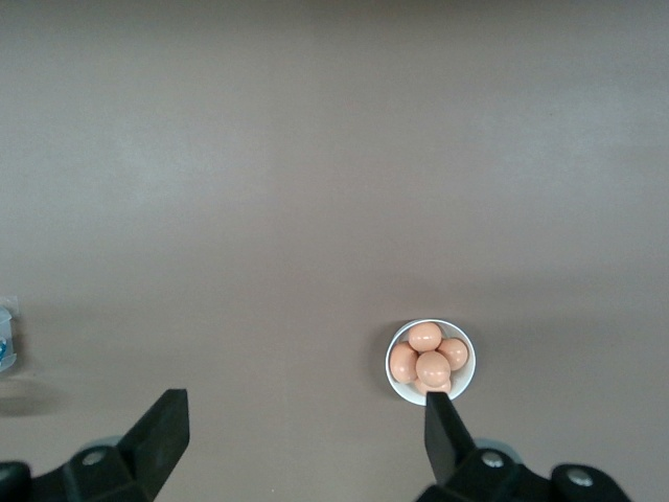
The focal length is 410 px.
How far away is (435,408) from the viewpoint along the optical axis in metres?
0.13

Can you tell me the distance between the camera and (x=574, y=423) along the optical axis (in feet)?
1.92

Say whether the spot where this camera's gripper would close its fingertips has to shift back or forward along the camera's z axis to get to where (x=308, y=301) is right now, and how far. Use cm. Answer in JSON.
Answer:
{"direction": "forward", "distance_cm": 40.1}

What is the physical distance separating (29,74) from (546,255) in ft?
2.41

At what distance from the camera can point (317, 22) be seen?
52.0 cm

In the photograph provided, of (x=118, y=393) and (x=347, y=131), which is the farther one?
(x=118, y=393)

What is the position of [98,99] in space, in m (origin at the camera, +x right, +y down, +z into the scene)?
(-0.316, -0.203, 0.532)

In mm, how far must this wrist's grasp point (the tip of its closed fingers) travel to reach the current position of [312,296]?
401

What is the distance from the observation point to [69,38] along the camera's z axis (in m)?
0.52

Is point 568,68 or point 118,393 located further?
point 118,393

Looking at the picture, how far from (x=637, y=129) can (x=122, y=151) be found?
2.262 ft

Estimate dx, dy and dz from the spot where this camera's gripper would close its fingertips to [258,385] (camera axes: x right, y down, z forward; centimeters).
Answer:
(-10.2, 13.1, 41.6)

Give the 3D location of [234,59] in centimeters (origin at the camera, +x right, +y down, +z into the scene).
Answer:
(-13.4, -25.3, 52.5)

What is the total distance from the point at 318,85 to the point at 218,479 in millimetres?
582

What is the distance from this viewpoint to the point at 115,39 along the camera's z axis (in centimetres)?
52.3

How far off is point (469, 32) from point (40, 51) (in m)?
0.56

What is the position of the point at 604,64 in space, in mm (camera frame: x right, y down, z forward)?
(351, -247, 525)

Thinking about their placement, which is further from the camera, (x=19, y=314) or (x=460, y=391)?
(x=19, y=314)

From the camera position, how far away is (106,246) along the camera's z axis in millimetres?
557

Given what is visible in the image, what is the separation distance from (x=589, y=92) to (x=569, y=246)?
0.20 meters

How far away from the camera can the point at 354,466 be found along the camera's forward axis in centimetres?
59.4

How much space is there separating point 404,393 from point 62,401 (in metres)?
0.49

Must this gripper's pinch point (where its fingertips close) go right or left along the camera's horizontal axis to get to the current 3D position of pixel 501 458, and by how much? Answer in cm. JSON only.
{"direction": "right", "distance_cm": 5.3}

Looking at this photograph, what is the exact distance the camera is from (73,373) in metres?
0.58

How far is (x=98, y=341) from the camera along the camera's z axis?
57.4cm
